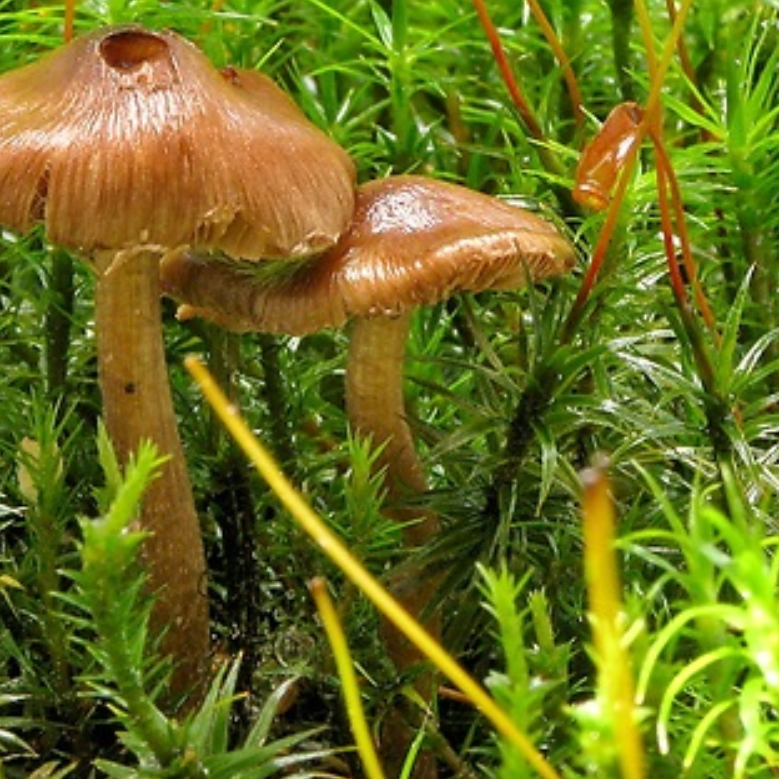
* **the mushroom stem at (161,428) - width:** 0.5 centimeters
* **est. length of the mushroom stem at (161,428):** 3.7 centimeters
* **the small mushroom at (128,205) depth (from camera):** 18.7 centimeters
